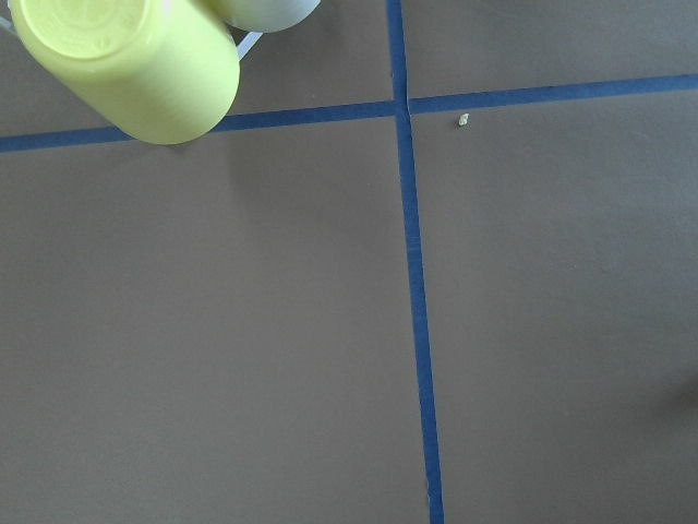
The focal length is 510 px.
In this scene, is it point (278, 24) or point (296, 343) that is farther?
point (296, 343)

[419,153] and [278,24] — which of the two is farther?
[419,153]

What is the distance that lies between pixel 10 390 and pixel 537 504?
36.5 centimetres

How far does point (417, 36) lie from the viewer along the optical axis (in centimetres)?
32.9

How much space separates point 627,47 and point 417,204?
0.171 metres

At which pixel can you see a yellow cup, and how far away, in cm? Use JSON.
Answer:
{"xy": [125, 64], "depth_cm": 17.9}

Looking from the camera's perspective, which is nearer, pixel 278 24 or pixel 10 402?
pixel 278 24

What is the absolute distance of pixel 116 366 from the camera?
13.38 inches

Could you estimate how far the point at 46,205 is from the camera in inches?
13.16

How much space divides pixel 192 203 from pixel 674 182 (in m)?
0.318

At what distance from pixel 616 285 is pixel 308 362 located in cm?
21.2

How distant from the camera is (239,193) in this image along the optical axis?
334mm

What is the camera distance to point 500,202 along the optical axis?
1.098ft

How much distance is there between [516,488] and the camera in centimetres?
34.4

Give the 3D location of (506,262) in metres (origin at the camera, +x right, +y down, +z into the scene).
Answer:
(0.104, -0.002, 0.337)

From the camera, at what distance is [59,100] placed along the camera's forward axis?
0.331 meters

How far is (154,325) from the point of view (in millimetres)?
339

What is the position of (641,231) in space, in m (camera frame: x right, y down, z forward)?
(0.194, -0.022, 0.336)
